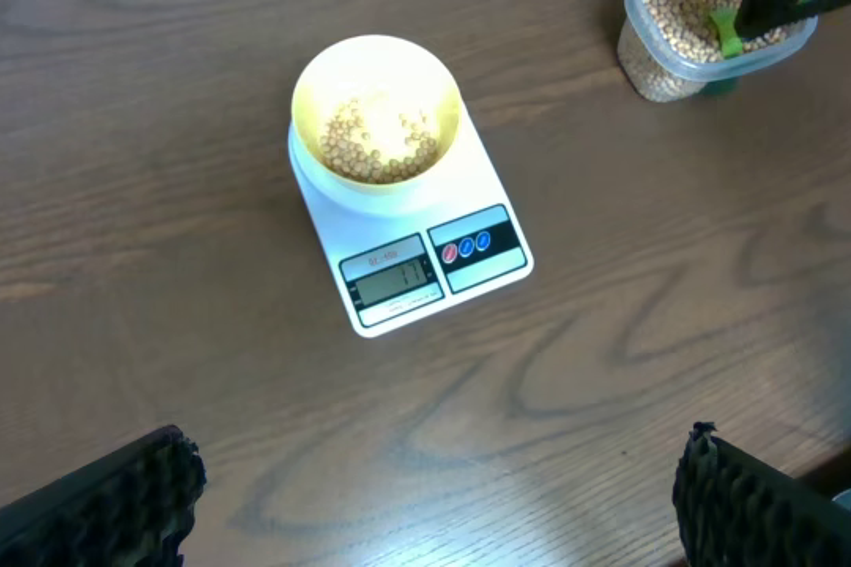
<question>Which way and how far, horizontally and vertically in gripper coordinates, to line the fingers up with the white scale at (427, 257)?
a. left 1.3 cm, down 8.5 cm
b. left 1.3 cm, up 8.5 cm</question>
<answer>a</answer>
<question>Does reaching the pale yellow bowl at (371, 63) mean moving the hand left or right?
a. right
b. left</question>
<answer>b</answer>
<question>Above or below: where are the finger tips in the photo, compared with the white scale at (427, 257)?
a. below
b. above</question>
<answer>a</answer>
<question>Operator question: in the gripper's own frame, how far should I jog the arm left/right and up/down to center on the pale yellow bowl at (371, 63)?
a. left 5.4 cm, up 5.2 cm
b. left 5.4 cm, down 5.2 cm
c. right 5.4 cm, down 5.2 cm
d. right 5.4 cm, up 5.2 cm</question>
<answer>a</answer>
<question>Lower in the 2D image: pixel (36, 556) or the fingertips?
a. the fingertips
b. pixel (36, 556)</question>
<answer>b</answer>
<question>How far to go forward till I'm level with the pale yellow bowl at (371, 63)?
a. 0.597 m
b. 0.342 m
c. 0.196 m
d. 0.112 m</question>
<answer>b</answer>
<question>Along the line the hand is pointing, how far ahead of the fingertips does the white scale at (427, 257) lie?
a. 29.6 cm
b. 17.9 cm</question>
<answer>a</answer>
